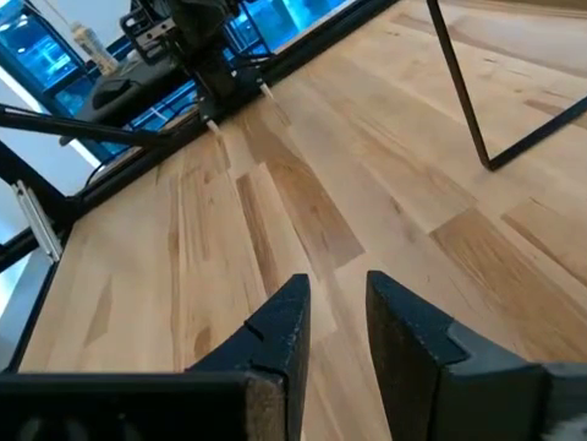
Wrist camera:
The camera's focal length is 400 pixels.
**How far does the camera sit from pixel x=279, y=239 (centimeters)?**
37

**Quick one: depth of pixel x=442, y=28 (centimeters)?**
24

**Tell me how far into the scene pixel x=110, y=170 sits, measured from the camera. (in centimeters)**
75

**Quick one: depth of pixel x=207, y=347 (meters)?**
0.32

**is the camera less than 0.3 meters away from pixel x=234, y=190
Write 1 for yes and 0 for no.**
0

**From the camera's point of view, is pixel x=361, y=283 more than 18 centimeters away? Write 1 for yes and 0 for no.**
1

